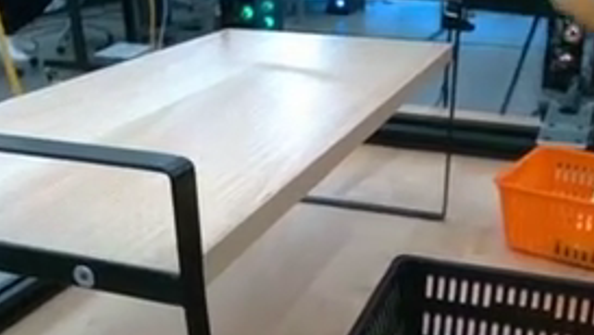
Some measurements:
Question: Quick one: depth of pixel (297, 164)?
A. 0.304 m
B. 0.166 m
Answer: A

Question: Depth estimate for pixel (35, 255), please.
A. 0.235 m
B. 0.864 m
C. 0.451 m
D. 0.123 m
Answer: A

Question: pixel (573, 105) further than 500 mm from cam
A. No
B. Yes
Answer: B

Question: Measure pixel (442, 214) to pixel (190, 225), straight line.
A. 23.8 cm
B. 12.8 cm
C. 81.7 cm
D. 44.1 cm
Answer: D

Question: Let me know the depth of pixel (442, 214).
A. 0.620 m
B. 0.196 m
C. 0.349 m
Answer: A

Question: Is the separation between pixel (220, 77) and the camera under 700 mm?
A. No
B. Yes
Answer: B

